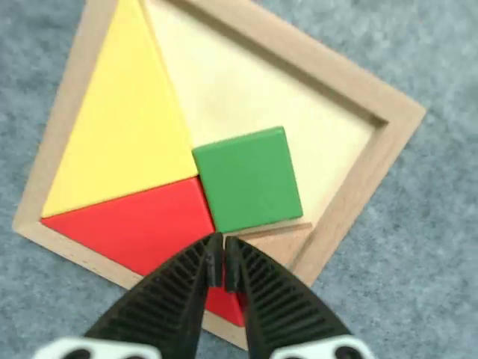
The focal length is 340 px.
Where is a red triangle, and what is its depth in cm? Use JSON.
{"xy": [143, 228], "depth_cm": 13.6}
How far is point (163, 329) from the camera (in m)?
0.080
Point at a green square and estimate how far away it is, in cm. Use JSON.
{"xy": [248, 179], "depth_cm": 12.9}
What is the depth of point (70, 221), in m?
0.137
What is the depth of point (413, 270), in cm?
14.6
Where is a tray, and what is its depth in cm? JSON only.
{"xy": [390, 141], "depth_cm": 12.4}
